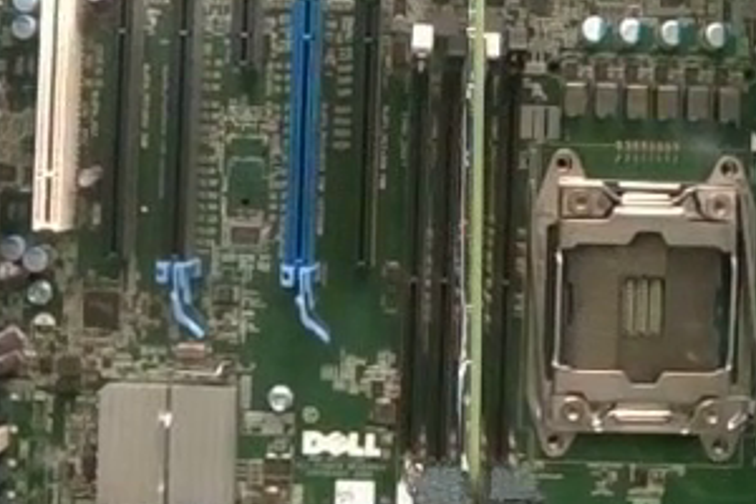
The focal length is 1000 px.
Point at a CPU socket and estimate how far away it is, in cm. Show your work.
Position in the image: (641, 346)
Edges: (638, 431), (649, 181)
Apparent size = sqrt((649 - 638)^2 + (431 - 181)^2) = 250 px
Physical size ≈ 8.3 cm
Distance from the camera = focal length * physical size / apparent size = 1000 * 8.3 / 250 = 33.2 cm
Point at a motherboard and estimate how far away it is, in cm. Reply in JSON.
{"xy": [389, 180], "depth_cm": 33.5}
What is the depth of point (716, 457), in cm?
33.3
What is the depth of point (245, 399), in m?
0.334
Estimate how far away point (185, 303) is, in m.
0.329
